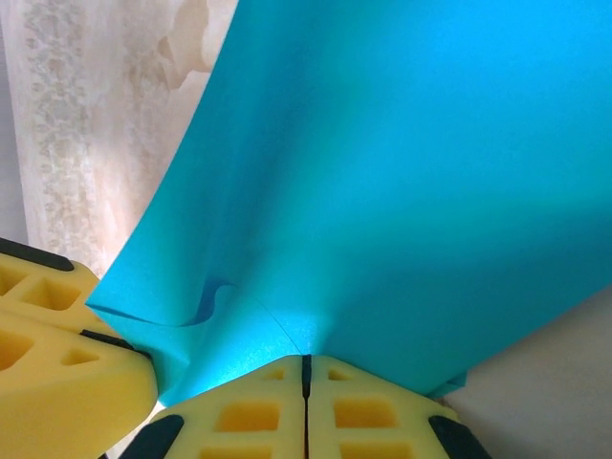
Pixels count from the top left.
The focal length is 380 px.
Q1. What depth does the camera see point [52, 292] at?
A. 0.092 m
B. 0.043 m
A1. A

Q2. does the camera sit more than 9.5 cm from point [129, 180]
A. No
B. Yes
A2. B

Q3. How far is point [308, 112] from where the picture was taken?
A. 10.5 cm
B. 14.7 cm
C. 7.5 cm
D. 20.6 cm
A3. C

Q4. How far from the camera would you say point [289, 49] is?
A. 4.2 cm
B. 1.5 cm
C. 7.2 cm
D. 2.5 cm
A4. C

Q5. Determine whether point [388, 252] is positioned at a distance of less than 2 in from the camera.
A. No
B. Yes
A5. A

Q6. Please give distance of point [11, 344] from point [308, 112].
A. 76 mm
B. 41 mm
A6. A

